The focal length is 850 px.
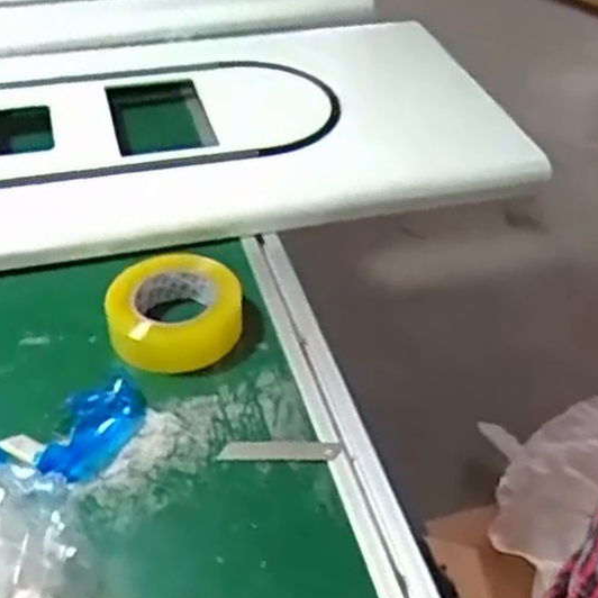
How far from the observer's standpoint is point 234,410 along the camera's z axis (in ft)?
2.513

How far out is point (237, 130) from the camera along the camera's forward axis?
1182mm

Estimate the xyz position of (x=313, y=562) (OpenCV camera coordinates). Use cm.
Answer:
(1.1, 20.3, 66.6)

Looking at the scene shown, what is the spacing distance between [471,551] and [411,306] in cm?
88.5

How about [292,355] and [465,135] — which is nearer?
[292,355]

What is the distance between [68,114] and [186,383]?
0.487 meters

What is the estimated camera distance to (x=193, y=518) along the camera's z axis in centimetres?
68.4

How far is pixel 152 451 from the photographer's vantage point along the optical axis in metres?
0.737

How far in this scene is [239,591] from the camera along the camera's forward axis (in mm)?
641

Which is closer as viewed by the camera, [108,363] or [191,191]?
[108,363]

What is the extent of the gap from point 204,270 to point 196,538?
0.939 feet

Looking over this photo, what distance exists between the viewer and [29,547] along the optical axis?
23.03 inches

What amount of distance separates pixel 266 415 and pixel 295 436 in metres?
0.035

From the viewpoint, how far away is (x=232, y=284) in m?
0.837

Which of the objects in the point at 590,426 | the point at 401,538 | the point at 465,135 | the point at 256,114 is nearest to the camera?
the point at 401,538

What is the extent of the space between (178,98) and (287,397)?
55.1 centimetres

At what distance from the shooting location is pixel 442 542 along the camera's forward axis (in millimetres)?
1428

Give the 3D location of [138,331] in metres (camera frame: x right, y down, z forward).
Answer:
(-0.149, 0.030, 0.792)

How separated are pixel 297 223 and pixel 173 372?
0.276 metres

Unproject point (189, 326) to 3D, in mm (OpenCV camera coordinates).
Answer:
(-102, 25, 792)

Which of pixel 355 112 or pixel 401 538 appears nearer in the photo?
pixel 401 538

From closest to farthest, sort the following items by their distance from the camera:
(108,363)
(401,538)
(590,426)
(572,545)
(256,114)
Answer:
(401,538)
(108,363)
(256,114)
(572,545)
(590,426)

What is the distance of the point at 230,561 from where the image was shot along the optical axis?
65.8 cm
